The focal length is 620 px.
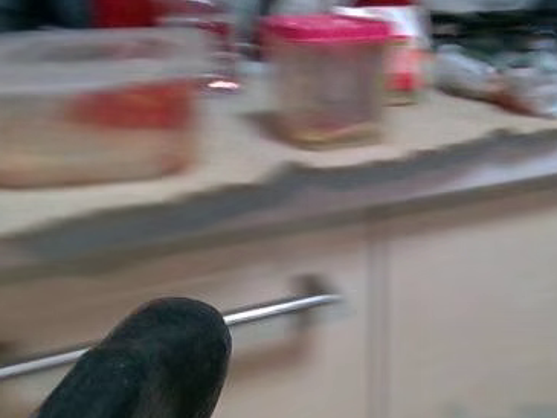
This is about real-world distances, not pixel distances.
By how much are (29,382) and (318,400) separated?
198mm

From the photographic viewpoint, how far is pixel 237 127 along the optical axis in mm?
419

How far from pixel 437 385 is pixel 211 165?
27.7cm

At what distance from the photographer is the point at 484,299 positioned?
1.556 feet

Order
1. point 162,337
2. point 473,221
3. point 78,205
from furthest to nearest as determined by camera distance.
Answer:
1. point 473,221
2. point 78,205
3. point 162,337

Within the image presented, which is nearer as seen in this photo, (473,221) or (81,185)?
(81,185)

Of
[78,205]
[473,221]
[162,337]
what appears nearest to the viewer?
[162,337]

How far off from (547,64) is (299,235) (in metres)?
0.247

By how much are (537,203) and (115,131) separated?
30.9cm

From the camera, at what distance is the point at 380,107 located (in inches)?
14.67

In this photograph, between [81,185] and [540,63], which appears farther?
[540,63]

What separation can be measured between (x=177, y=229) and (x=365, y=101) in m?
0.131

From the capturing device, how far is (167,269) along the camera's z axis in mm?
379

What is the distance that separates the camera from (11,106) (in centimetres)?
30.9

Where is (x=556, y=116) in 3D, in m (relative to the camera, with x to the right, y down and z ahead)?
(0.182, -0.061, 0.393)

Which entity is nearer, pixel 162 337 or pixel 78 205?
pixel 162 337

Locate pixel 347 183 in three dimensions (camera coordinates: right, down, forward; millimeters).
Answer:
(42, -15, 373)

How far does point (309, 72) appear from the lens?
1.172 feet

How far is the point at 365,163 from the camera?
14.13 inches

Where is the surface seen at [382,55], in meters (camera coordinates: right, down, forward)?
(0.061, -0.088, 0.364)

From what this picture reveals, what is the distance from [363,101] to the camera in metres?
0.368

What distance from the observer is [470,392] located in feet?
1.658

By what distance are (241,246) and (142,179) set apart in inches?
3.47
